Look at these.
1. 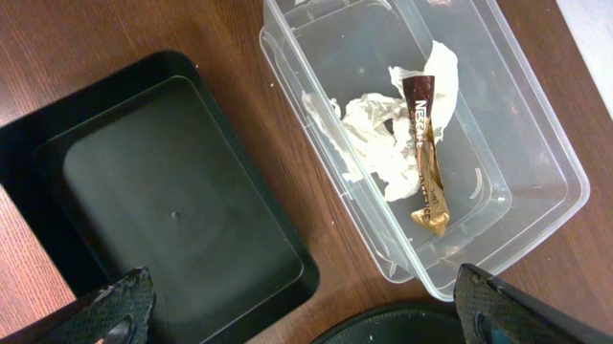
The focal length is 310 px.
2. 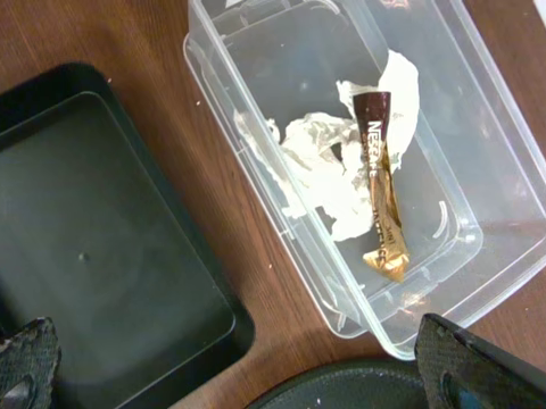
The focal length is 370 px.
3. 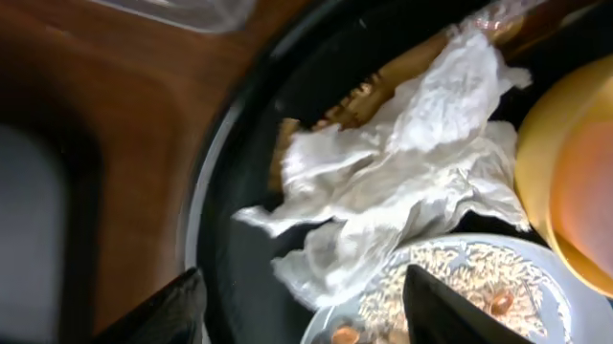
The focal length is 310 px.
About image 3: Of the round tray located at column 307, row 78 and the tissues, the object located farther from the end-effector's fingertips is the round tray.
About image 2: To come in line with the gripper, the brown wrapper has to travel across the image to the left.
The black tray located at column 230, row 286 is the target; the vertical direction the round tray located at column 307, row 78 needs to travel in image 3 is down.
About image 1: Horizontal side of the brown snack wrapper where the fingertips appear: left
